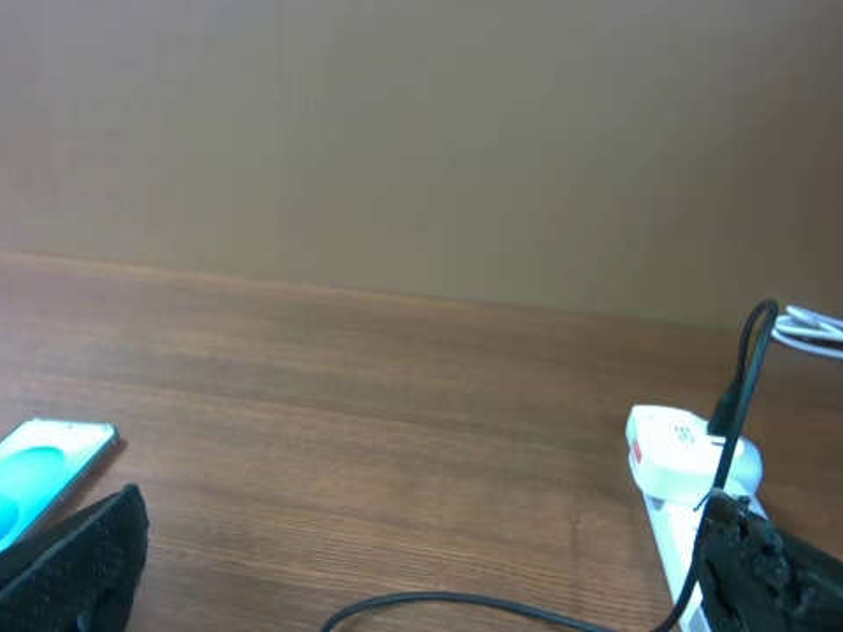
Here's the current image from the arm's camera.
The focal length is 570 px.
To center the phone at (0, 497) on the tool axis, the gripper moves 24.3 cm left and 15.9 cm down.
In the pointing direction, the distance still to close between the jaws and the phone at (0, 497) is 17.7 cm.
